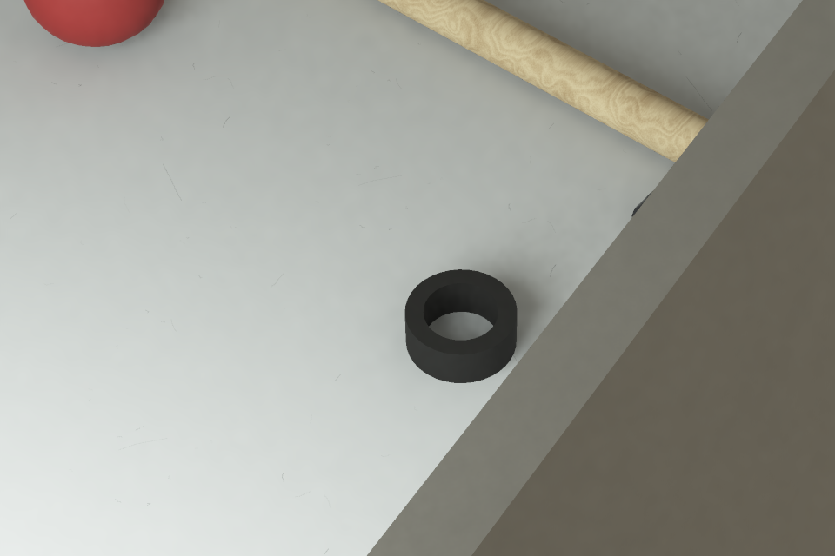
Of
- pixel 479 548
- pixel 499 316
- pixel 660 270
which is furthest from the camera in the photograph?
pixel 499 316

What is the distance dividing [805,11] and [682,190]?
0.260ft

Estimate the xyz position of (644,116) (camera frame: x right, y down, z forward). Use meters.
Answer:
(0.104, -0.074, 0.999)

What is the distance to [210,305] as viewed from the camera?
3.143 feet

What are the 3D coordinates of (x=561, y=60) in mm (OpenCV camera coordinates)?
(67, -102, 1021)

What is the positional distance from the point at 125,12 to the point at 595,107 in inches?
8.91

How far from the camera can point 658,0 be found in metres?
1.08

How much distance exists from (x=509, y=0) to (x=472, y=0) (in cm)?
4.3

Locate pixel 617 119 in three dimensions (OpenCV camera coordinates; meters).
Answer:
(0.092, -0.073, 1.007)

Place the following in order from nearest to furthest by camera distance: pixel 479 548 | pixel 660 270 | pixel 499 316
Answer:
pixel 479 548 → pixel 660 270 → pixel 499 316

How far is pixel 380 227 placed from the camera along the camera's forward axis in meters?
0.99

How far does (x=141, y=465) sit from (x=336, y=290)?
122 millimetres

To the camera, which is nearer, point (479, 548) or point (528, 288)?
point (479, 548)

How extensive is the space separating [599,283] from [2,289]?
480mm

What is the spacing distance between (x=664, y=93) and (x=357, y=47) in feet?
0.50

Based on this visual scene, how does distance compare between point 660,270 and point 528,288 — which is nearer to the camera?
point 660,270

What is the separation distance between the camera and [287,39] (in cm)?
107.1

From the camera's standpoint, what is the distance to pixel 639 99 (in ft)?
3.29

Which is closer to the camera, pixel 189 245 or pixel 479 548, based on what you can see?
pixel 479 548

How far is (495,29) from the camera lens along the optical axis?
40.85 inches

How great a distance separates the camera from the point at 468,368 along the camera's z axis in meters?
0.92

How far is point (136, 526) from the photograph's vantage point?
88.1 centimetres

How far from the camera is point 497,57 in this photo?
3.408ft
